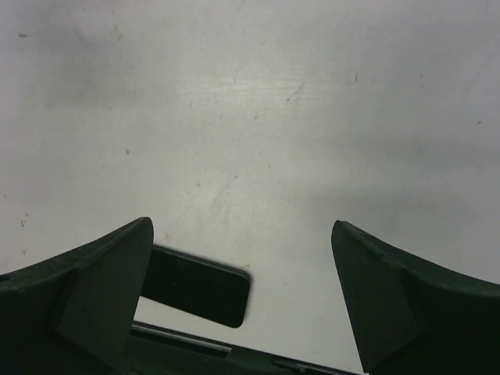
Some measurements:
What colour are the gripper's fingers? Black or very dark grey
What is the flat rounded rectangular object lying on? It is lying on a pale, speckled surface.
What distance is the black phone located at (195, 285) from the camera at in m? Roughly is fine. Digits only. 0.36
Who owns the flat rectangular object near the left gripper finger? I can't tell from the photo who owns it.
